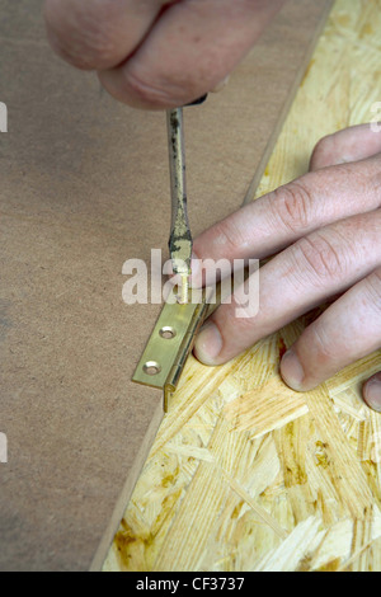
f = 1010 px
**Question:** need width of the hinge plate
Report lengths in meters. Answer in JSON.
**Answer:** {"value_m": 0.015}

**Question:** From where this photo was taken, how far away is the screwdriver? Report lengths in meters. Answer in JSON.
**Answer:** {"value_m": 0.366}

